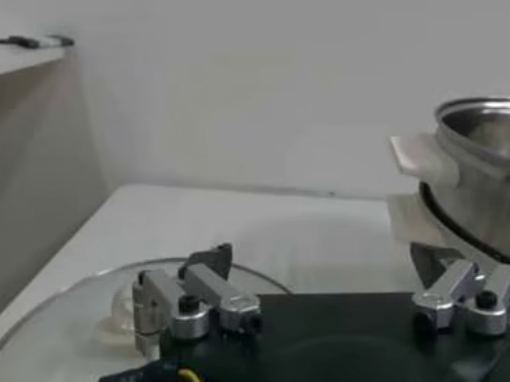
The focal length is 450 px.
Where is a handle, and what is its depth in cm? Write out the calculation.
Pixel: (424, 161)
Edges: (396, 160), (453, 160)
Size in the image = 453 - 396 = 57 px
Real size ≈ 4.4 cm
Distance = focal length * real size / size in the image = 450 * 4.4 / 57 = 34.7 cm
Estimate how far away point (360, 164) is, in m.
0.74
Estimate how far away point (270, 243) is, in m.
0.60
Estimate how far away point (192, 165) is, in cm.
75.8
